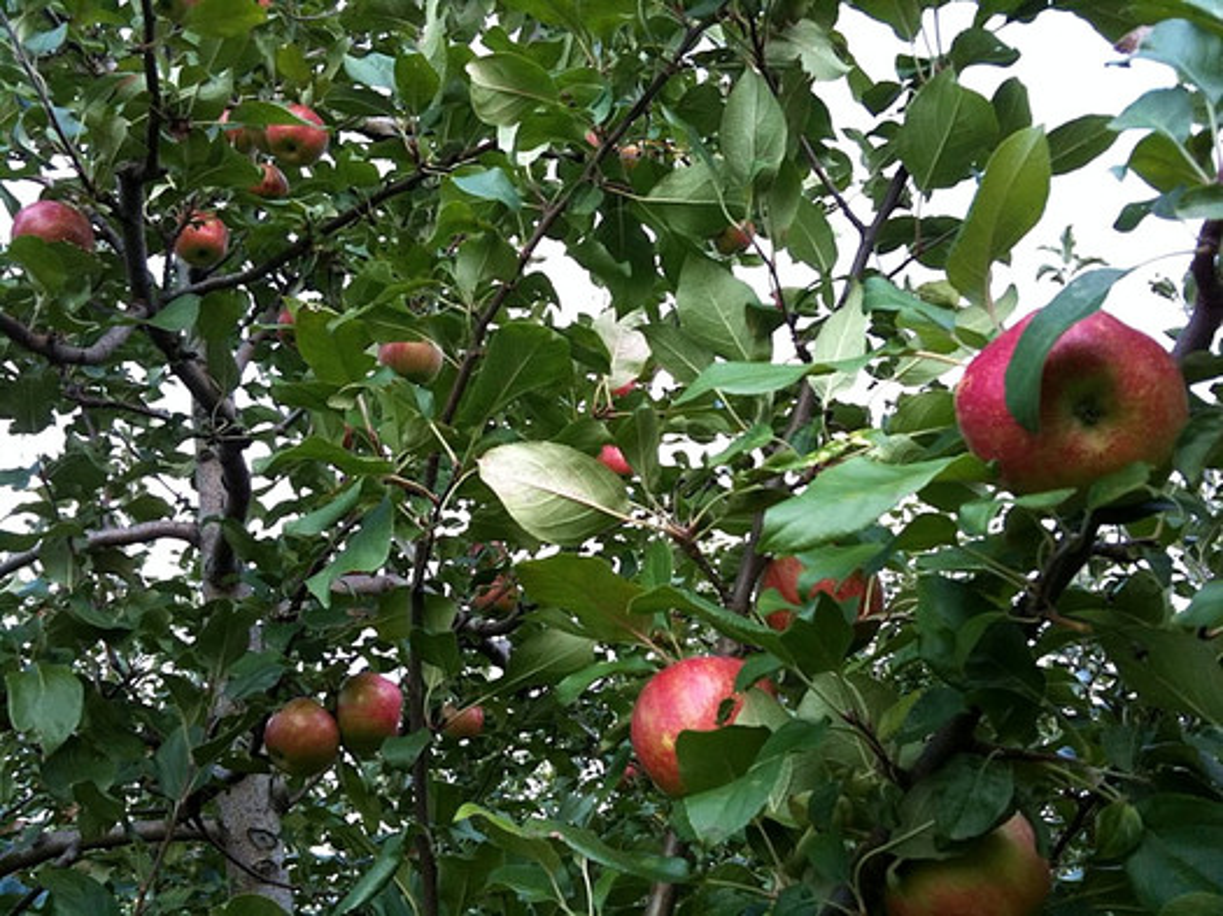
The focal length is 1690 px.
> How long is the ripe red apple at column 1077, row 406? A rough figure will do.
8 centimetres
